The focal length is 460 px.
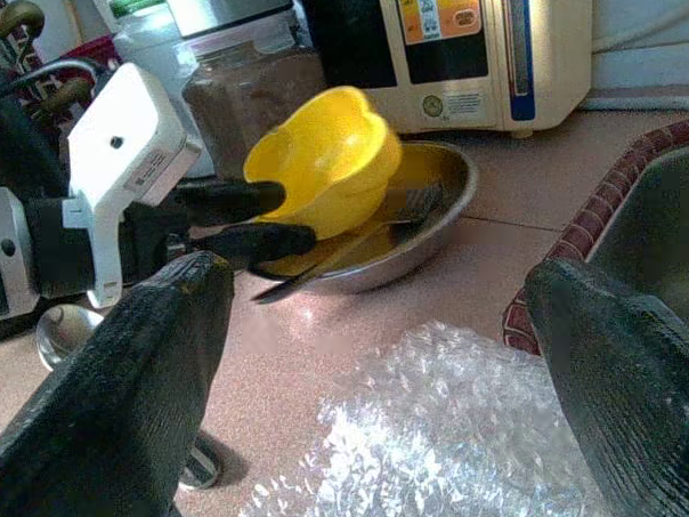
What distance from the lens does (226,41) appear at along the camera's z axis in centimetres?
38.8

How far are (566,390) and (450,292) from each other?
0.168 meters

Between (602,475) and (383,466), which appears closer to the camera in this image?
(602,475)

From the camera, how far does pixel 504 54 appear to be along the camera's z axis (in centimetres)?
33.6

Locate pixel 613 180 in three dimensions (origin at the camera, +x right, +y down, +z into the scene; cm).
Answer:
(18.4, -5.3, 31.0)

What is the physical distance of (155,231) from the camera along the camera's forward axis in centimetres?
21.5

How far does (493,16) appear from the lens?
12.85 inches

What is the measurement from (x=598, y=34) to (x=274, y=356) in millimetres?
424

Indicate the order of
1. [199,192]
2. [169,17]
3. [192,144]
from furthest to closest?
[169,17] > [199,192] > [192,144]

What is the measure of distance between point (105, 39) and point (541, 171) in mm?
543

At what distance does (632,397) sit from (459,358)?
0.099 m

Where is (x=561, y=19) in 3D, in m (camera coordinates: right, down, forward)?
(0.155, -0.171, 0.324)

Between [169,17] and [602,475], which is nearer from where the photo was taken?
[602,475]

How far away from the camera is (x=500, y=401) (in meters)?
0.145

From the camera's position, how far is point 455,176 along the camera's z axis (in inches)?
11.81

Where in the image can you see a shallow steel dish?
[431,223]

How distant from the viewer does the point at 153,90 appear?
0.184 meters

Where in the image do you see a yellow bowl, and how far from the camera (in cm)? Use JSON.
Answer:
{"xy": [327, 159], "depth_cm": 33.2}

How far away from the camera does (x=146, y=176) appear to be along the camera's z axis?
0.189 m
